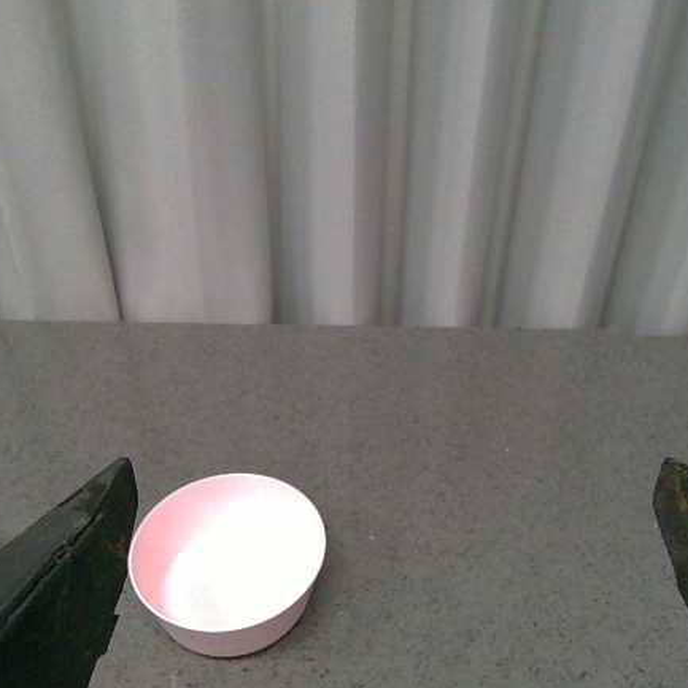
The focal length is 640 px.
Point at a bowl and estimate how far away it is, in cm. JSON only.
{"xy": [226, 555], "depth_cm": 44.1}
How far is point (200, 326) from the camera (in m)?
0.723
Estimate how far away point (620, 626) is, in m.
0.397
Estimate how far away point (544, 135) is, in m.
0.653
